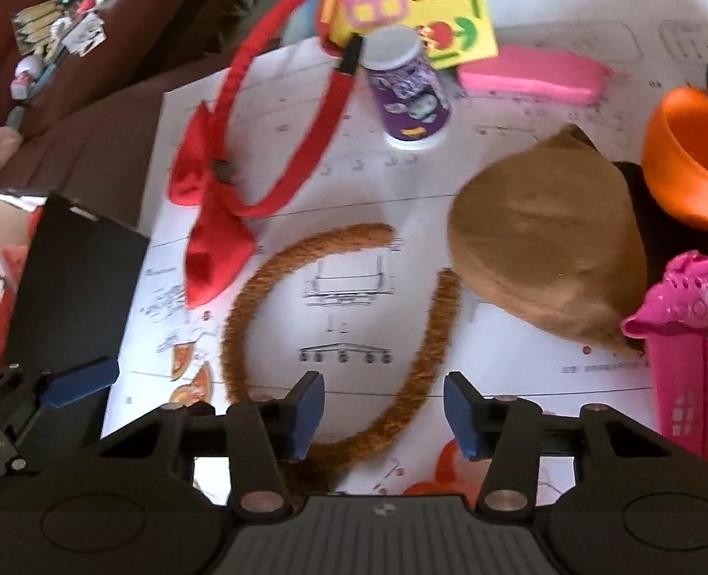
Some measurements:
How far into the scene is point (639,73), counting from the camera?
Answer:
Estimated at 195 mm.
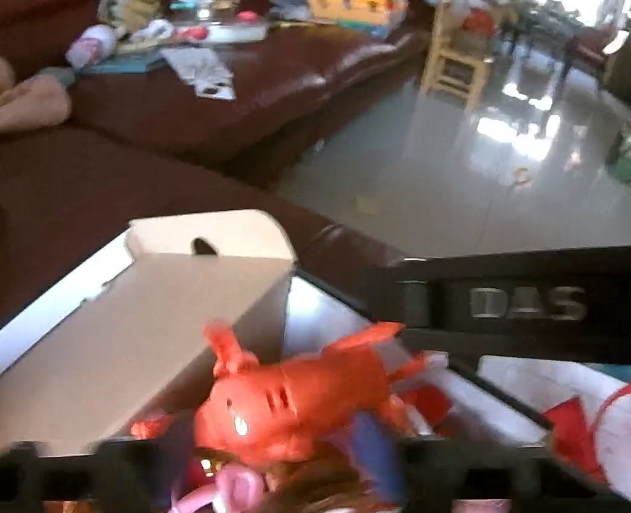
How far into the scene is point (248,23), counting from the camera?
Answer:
Estimated at 1303 mm.
